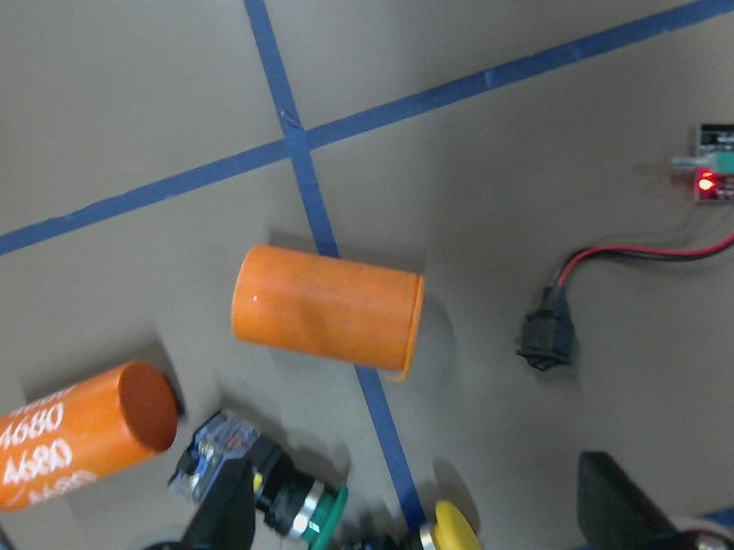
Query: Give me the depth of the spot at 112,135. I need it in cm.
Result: 27.4
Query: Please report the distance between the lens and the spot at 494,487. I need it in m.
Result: 0.272
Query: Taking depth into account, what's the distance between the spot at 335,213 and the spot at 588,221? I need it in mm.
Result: 125
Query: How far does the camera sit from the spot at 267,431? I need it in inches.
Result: 11.0
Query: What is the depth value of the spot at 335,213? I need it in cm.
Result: 26.9
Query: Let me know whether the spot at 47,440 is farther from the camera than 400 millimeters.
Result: no
